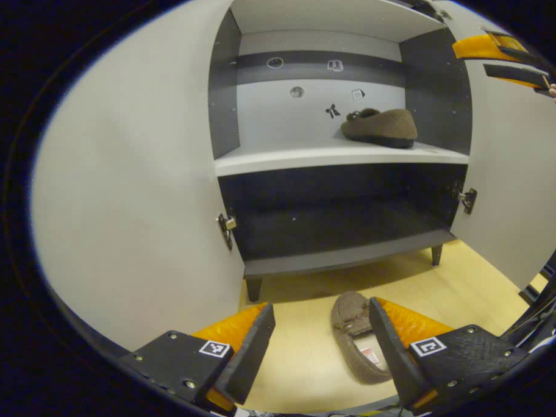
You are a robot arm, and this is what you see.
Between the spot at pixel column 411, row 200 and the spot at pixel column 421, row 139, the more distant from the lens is the spot at pixel column 411, row 200.
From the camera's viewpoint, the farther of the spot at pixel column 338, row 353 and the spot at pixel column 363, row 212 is the spot at pixel column 363, row 212.
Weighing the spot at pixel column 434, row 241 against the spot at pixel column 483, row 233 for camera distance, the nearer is the spot at pixel column 483, row 233.
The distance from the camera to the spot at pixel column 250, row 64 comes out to 0.392 m.
